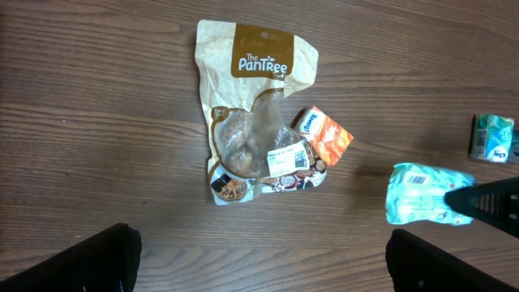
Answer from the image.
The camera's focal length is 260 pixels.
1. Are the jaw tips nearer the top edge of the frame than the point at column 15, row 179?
no
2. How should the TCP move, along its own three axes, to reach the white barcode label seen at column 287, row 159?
right: 3.2 centimetres, down: 7.6 centimetres and forward: 19.9 centimetres
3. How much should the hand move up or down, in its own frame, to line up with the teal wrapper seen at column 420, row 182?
down: 10.1 centimetres
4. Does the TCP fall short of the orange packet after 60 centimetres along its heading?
no
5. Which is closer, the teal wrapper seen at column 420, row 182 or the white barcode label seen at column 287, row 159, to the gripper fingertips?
the white barcode label
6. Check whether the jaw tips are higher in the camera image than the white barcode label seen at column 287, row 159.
no
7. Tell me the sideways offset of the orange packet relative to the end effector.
right: 9.1 centimetres
